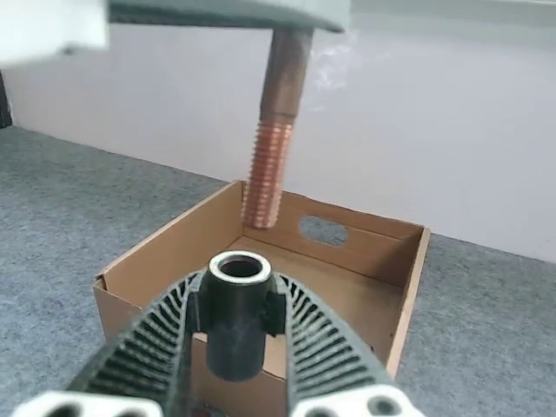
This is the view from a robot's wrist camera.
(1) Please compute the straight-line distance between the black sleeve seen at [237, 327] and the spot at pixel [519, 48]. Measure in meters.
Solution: around 0.352 m
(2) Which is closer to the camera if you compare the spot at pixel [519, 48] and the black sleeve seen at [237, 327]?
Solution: the black sleeve seen at [237, 327]
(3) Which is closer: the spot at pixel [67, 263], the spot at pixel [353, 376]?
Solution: the spot at pixel [353, 376]
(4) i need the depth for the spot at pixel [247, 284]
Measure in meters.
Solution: around 0.106 m
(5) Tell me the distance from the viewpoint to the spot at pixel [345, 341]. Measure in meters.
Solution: around 0.091 m
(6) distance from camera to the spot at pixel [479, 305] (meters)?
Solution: around 0.355 m
